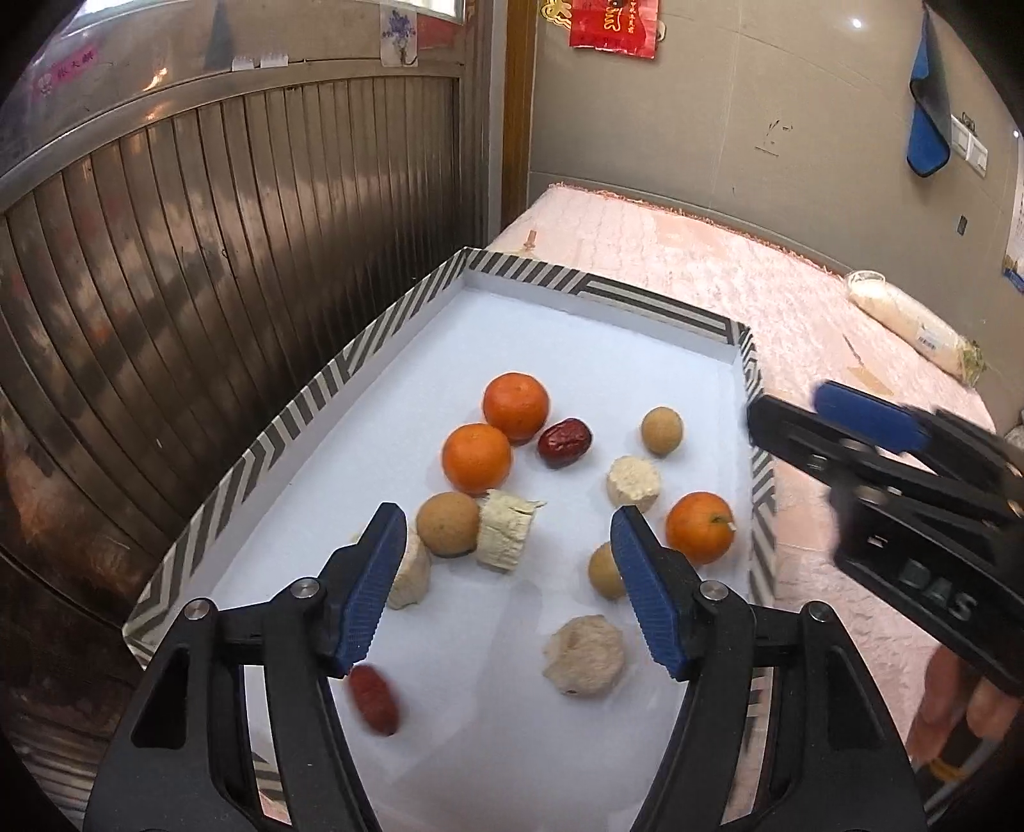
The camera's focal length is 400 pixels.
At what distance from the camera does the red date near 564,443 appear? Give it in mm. About 188 mm.
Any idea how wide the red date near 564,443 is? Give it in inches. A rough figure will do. About 1 in.
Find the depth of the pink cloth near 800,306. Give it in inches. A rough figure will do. About 14 in.
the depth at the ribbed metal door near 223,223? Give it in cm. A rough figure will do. About 21 cm.
